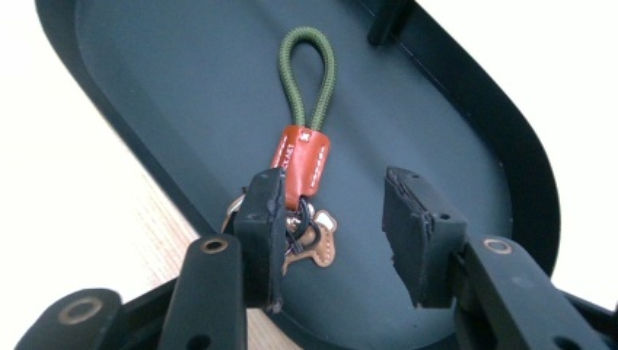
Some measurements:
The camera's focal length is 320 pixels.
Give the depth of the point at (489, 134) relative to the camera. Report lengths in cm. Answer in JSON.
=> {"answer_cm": 17.6}
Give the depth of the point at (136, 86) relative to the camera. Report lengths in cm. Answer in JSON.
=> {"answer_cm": 17.3}
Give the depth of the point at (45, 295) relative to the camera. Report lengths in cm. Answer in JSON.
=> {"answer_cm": 15.0}
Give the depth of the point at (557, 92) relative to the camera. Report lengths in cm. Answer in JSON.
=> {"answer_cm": 19.3}
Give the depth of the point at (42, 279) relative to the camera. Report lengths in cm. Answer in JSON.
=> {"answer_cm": 15.1}
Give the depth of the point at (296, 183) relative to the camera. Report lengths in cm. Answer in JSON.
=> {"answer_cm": 16.2}
